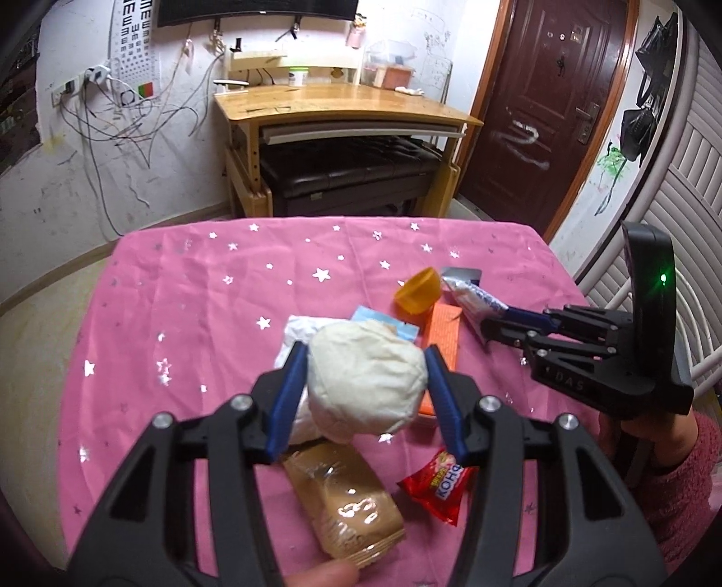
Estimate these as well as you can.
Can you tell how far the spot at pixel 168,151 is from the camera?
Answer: About 99.4 cm.
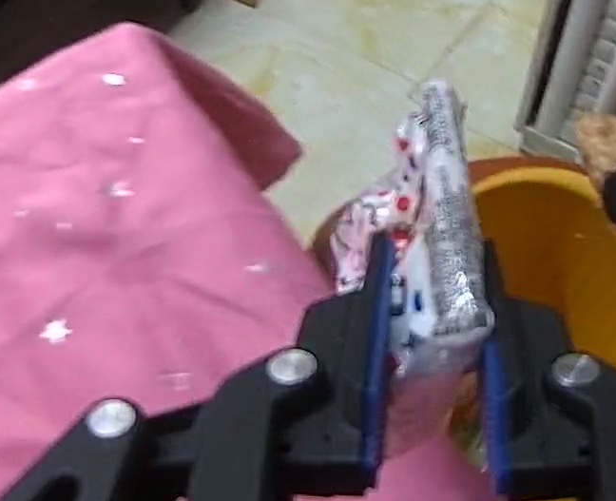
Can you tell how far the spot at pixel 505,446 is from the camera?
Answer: About 7.0 cm.
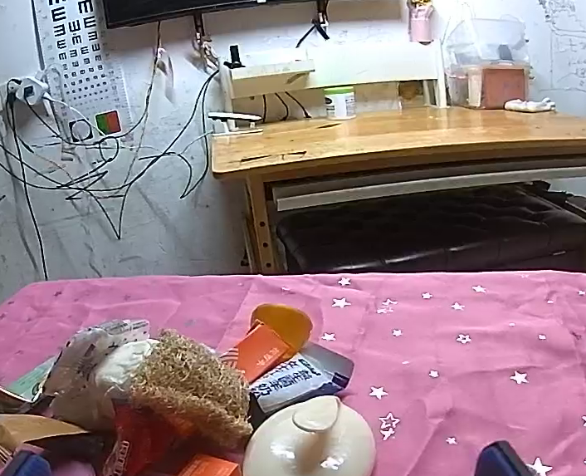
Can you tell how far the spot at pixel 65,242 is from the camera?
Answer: About 167.4 cm.
